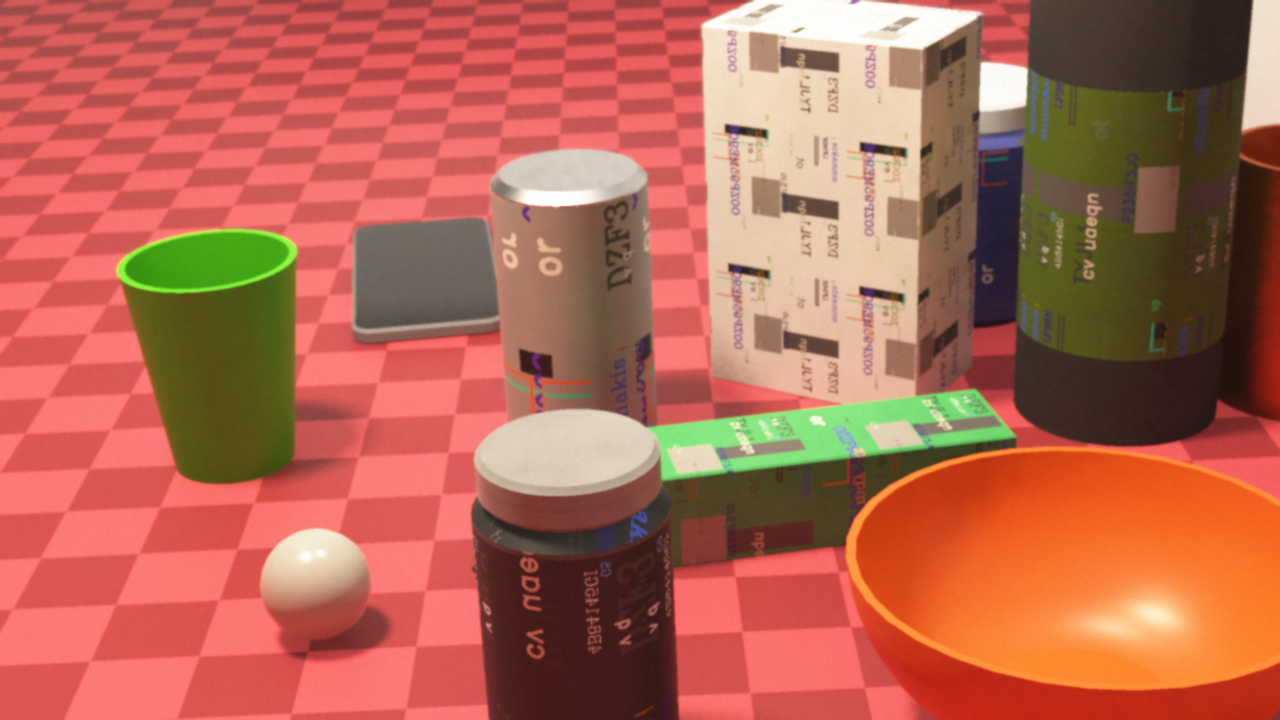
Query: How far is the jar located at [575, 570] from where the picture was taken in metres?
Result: 0.551m
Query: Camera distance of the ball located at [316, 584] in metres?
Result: 0.665m
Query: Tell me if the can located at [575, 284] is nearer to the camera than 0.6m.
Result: no
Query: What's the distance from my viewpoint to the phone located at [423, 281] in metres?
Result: 0.993m
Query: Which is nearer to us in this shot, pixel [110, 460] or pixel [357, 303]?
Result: pixel [110, 460]
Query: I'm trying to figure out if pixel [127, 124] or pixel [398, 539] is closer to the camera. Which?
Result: pixel [398, 539]
